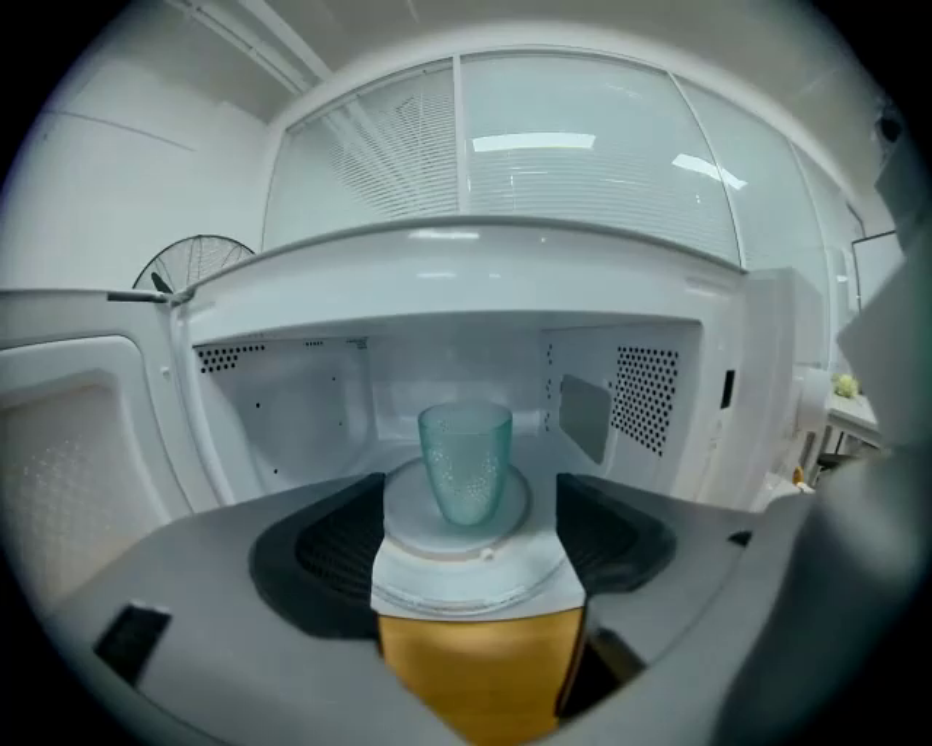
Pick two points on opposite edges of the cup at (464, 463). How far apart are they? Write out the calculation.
Real span ~ 6.8 cm
Opposite edges: (426, 468), (510, 458)
Apparent span = sqrt((510 - 426)**2 + (468 - 458)**2) = 85 px
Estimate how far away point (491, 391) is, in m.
0.344
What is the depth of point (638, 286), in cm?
6.6
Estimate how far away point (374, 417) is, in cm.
33.4
